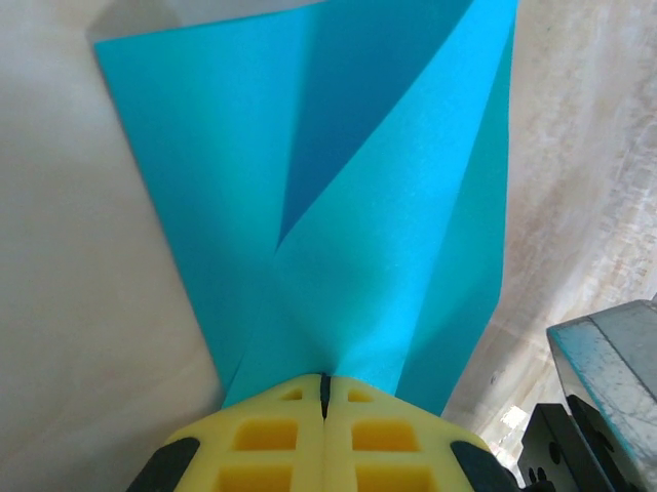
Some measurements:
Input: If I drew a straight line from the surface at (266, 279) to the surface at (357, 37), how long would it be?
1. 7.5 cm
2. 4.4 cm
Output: 2
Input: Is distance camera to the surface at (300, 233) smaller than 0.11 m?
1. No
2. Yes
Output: 2
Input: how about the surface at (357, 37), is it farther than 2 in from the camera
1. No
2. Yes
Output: 2
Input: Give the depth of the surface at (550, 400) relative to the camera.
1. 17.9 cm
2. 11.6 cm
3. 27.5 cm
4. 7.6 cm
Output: 3
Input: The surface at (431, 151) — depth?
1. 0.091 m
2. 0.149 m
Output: 1
